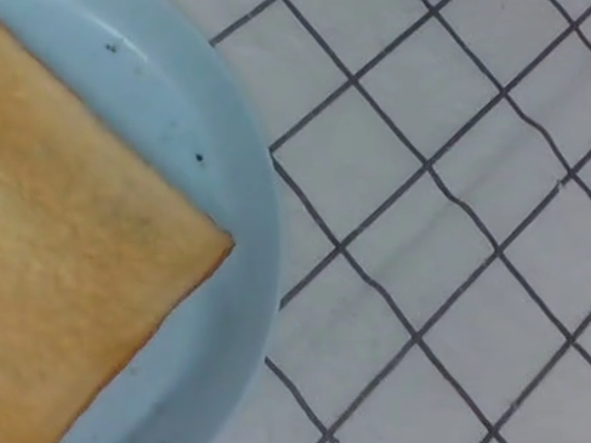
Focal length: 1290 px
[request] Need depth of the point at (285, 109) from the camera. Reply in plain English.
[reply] The estimated depth of the point at (285, 109) from the camera is 436 millimeters.
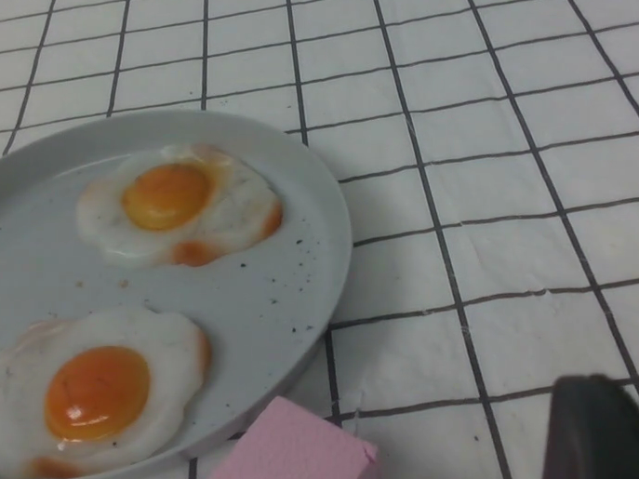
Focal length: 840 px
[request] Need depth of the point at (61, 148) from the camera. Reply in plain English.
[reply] The estimated depth of the point at (61, 148) from the camera is 374 millimeters.
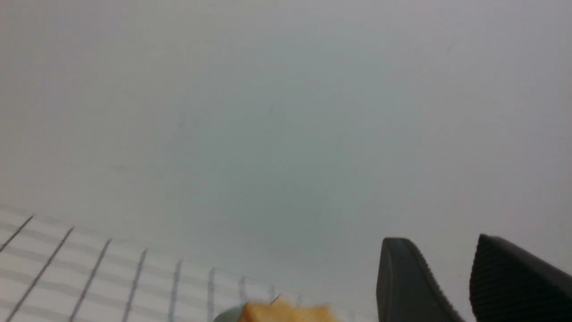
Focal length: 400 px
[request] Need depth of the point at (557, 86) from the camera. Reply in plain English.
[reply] The estimated depth of the point at (557, 86) from the camera is 647 millimeters.
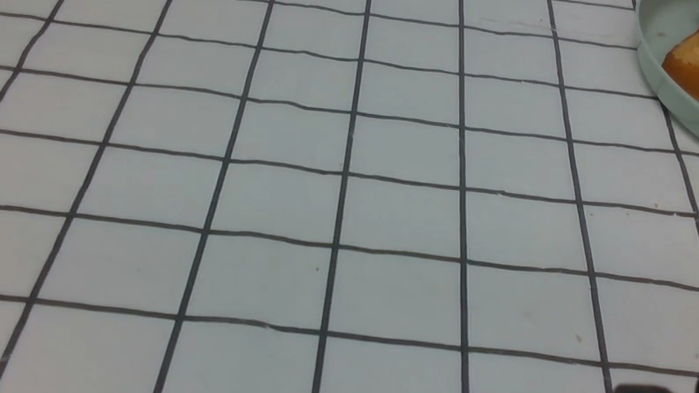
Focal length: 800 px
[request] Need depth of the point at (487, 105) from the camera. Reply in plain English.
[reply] The estimated depth of the point at (487, 105) from the camera is 363 millimeters.
